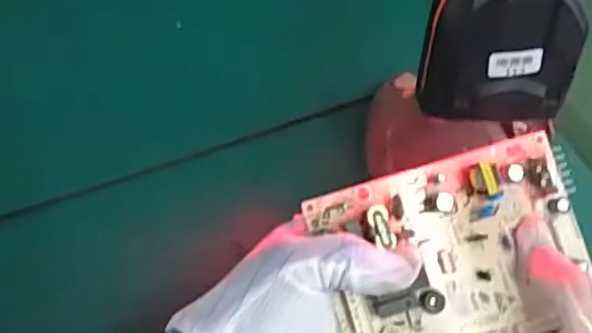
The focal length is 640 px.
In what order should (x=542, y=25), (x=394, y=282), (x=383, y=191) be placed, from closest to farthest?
(x=542, y=25) → (x=394, y=282) → (x=383, y=191)

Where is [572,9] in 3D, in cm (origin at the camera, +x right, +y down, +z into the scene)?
(12.7, -7.2, 28.4)

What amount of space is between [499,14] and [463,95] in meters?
0.044

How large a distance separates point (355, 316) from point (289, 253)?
0.194ft

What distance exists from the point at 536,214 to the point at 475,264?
0.043m

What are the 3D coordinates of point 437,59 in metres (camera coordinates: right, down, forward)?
(0.068, -0.051, 0.301)

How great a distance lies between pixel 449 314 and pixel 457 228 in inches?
1.74

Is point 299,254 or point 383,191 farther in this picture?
point 383,191

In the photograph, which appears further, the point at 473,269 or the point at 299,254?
the point at 473,269

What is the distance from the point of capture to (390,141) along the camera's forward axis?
0.468 meters

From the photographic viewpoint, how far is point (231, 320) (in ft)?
0.969

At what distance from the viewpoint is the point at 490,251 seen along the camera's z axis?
34.4 cm

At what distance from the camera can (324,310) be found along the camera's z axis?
309 mm

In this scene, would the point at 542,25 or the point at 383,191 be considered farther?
the point at 383,191

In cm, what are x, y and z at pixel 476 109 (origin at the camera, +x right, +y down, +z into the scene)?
(8.9, -2.8, 31.1)

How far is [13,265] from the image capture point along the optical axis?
410 mm

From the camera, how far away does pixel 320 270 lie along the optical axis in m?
0.301

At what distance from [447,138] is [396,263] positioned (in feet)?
0.588

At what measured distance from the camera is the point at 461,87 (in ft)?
0.996

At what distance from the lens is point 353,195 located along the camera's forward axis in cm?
34.8

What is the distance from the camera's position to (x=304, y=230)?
1.128ft

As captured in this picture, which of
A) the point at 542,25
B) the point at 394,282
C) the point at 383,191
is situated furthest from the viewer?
the point at 383,191

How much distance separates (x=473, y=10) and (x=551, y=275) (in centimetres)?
13.3
